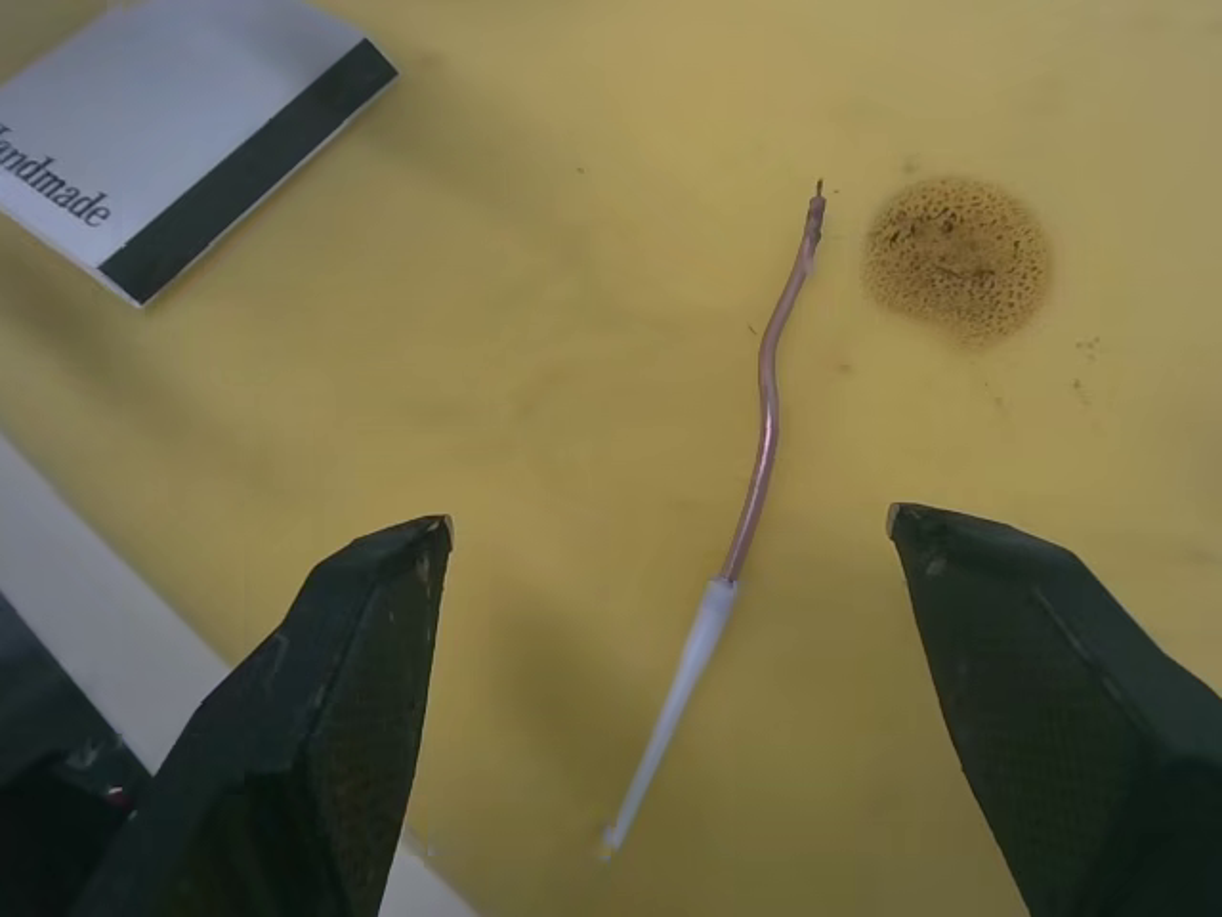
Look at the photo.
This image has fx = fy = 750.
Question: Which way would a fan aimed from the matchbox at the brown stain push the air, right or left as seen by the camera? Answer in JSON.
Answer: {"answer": "right"}

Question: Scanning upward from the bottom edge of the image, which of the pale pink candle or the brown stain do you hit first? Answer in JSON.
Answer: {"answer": "the pale pink candle"}

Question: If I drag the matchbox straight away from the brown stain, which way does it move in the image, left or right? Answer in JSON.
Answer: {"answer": "left"}

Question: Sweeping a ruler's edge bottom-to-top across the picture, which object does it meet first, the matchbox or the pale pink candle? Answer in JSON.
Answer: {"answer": "the pale pink candle"}

